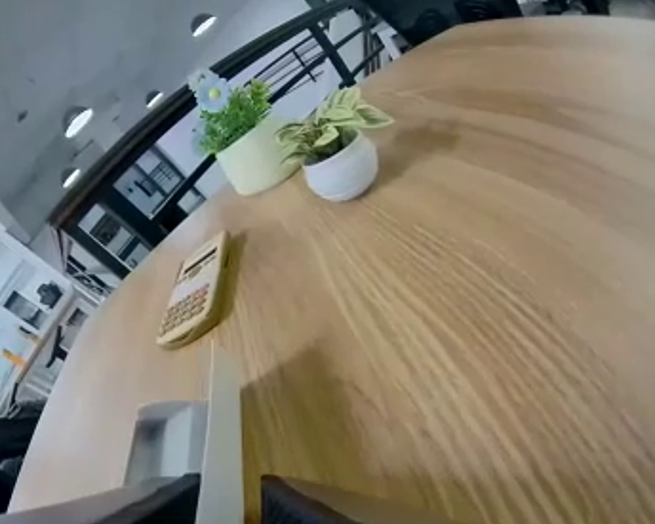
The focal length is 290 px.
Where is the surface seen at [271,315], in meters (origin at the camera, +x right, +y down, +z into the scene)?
(-0.039, 0.037, 0.198)

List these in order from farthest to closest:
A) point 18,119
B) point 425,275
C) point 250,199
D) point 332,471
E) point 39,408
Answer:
point 18,119, point 39,408, point 250,199, point 425,275, point 332,471

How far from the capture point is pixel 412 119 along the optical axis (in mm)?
320

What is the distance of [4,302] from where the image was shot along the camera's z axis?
2.616 metres

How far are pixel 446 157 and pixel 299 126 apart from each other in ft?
0.372

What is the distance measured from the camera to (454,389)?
0.109 metres

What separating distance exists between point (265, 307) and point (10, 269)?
5.344 m

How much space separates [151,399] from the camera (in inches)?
7.57

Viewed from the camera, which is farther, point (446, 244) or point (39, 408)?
point (39, 408)

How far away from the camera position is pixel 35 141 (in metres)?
3.139

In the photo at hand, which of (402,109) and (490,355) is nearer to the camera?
(490,355)

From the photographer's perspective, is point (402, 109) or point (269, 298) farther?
point (402, 109)

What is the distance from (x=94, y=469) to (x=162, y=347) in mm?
138

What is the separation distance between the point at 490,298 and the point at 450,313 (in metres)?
0.019

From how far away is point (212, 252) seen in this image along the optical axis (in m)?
0.303

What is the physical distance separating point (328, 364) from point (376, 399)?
34mm

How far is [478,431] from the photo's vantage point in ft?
0.306

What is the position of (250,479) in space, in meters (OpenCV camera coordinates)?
(-0.032, 0.103, 0.109)

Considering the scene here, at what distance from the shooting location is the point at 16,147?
9.221ft

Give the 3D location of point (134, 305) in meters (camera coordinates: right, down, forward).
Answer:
(-0.311, 0.061, 0.396)

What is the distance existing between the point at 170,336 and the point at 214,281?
66mm

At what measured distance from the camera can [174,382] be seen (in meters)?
0.195

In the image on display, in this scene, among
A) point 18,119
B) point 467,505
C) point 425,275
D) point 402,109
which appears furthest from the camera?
point 18,119
